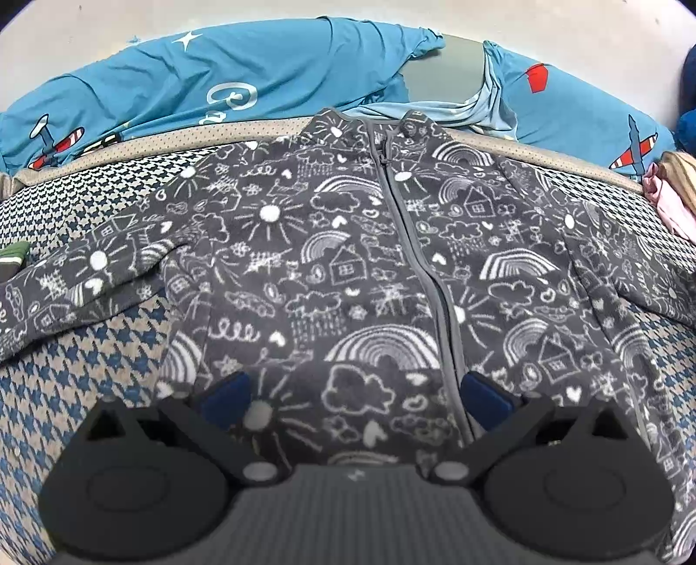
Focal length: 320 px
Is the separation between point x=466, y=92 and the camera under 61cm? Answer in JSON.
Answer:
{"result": true}
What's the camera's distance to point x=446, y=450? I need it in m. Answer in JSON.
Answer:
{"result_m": 0.148}
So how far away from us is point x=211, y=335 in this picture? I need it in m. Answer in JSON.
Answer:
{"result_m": 0.176}
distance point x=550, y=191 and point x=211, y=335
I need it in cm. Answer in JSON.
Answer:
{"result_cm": 39.2}
